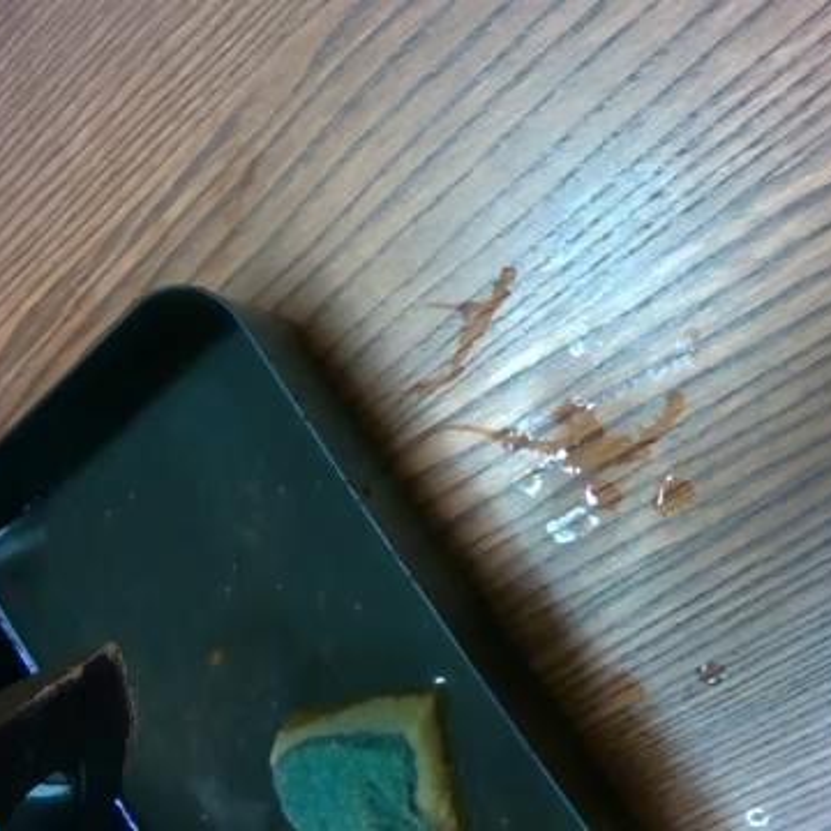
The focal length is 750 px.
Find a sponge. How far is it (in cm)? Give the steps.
Location: (365, 762)
Opposite edges: (274, 777), (451, 760)
Apparent size = √((451 - 274)² + (777 - 760)²) = 178 px
Real size ≈ 5.6 cm
Depth = focal length × real size / apparent size = 750 × 5.6 / 178 = 23.6 cm
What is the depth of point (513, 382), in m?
0.227
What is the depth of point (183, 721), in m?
0.271
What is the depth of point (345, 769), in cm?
22.6
